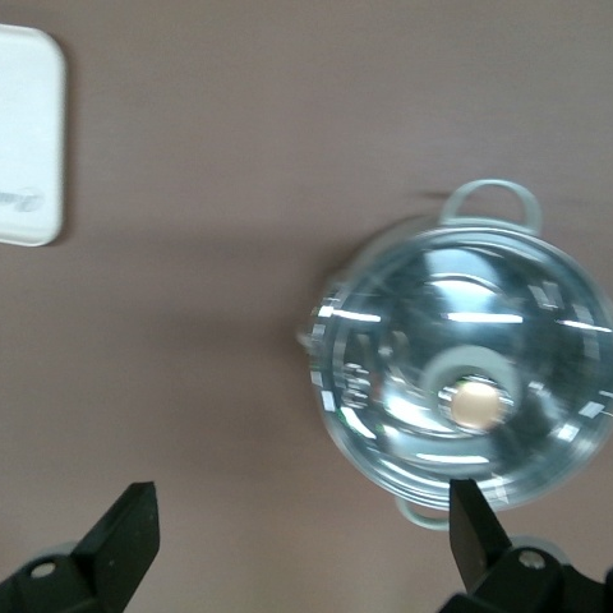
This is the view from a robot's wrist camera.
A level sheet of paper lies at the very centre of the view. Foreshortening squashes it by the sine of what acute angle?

74 degrees.

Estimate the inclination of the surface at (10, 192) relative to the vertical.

90 degrees.

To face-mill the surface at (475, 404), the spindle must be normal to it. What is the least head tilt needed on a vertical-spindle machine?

3 degrees.

